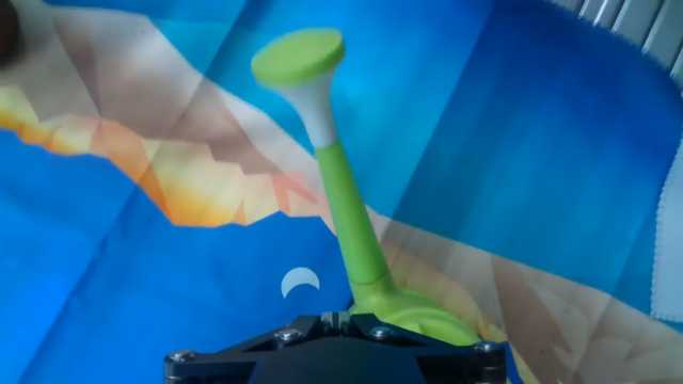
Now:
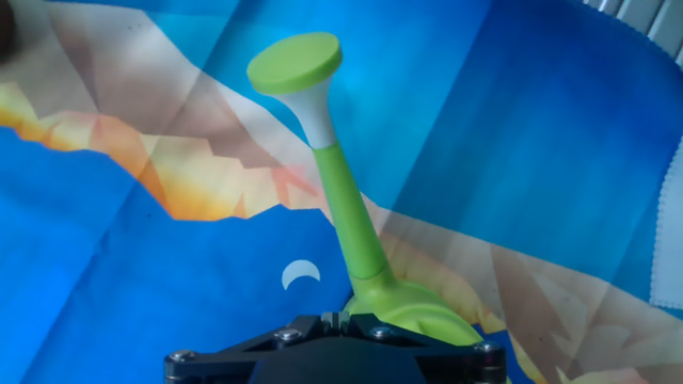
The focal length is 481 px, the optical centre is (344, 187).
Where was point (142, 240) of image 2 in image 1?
[140, 245]
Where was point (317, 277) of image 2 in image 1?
[316, 285]
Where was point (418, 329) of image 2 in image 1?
[419, 329]
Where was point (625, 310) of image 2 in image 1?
[626, 323]
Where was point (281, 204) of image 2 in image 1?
[281, 211]
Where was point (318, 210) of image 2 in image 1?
[318, 218]
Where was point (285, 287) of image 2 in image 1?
[284, 295]
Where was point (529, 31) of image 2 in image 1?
[528, 44]
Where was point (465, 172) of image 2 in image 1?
[465, 181]
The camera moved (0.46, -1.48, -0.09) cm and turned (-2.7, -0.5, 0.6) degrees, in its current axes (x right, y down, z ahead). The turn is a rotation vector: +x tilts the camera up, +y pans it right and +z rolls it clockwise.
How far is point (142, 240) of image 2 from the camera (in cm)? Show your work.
In image 1: (140, 245)
Lens distortion: small
Without the rotation = (140, 245) rotated by (2.7, 0.5, -0.6) degrees = (146, 224)
Disparity in y = 224 − 240 = -16 px
Pixels from centre = 224 − 187 = 37 px
Depth = (focal length × move down − pixels from centre × move ahead) / disparity = (481 × (-1.48) − 37 × (-0.09)) / (-16) = (-711.88 − (-3.33)) / (-16) = -708.55 / (-16) = 44.3 cm
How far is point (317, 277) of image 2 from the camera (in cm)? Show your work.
In image 1: (316, 285)
Lens distortion: small
Without the rotation = (316, 285) rotated by (2.7, 0.5, -0.6) degrees = (321, 262)
Disparity in y = 262 − 277 = -15 px
Pixels from centre = 262 − 187 = 75 px
Depth = (focal length × move down − pixels from centre × move ahead) / disparity = (481 × (-1.48) − 75 × (-0.09)) / (-15) = (-711.88 − (-6.75)) / (-15) = -705.13 / (-15) = 47.0 cm
